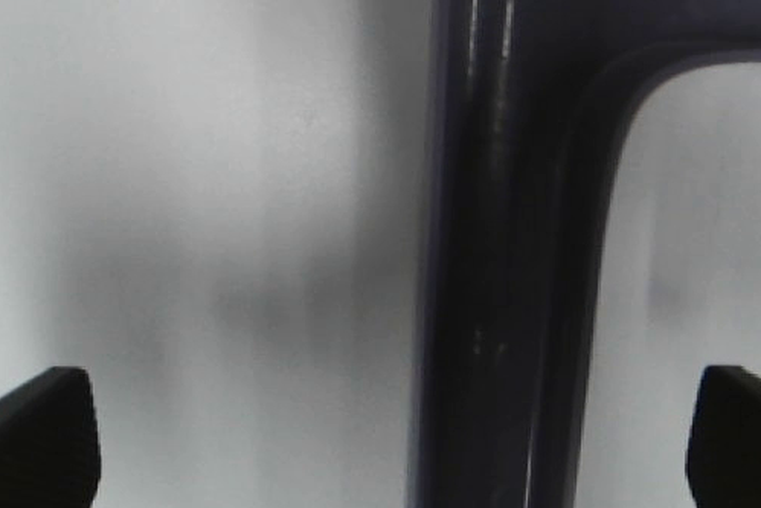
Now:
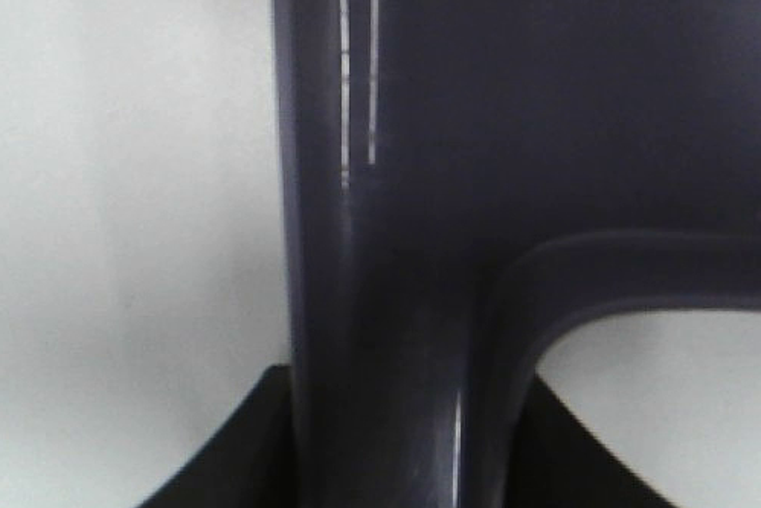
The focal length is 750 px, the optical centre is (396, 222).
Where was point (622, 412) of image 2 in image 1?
[682, 308]
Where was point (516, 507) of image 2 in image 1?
on the gripper
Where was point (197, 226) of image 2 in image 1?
[349, 97]
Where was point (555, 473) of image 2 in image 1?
on the gripper
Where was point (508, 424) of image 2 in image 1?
on the gripper
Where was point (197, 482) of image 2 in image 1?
on the gripper
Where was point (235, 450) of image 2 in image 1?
on the gripper
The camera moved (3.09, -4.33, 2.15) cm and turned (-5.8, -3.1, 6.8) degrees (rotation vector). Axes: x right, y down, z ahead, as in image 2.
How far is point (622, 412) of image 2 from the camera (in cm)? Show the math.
Match in image 1: (682, 308)
Lens distortion: small
Without the rotation = (682, 308) rotated by (5.8, 3.1, -6.8) degrees = (732, 195)
Shift in y = 195 - 412 = -217 px
Pixels from centre = 195 - 222 = -27 px
Depth = (focal length · move down - pixels from centre · move ahead) / shift = (750 · (-4.33) - (-27) · 2.15) / (-217) = (-3247.5 - (-58.05)) / (-217) = -3189.45 / (-217) = 14.7 cm
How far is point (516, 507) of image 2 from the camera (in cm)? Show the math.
Match in image 1: it moves with the camera, so can't triangulate
Depth by eye ≈ 10.0 cm
